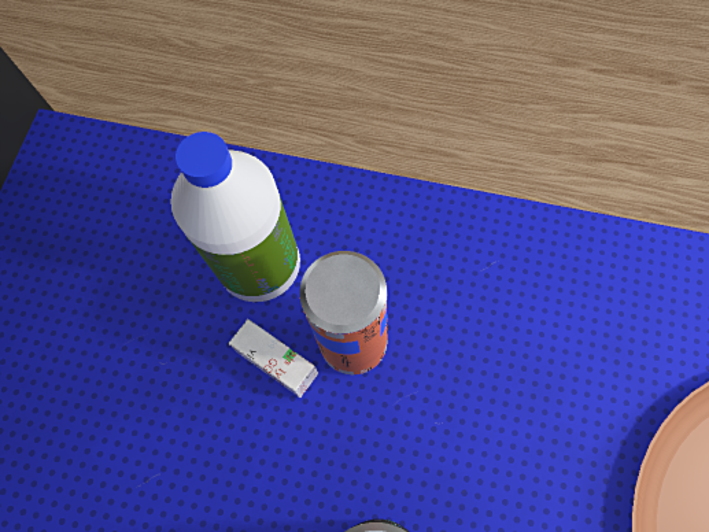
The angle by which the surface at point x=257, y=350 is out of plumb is 89°.
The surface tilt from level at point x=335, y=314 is 0°.
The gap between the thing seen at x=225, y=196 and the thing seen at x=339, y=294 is 4.5 cm.
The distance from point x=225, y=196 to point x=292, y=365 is 14.5 cm.
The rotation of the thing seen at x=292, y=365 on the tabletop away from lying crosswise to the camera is 36°.
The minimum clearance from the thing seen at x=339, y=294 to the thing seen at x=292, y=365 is 1.0 cm.
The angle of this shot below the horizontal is 69°.
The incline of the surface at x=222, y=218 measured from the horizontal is 58°.
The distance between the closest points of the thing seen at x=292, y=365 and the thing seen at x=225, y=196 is 2.3 cm.
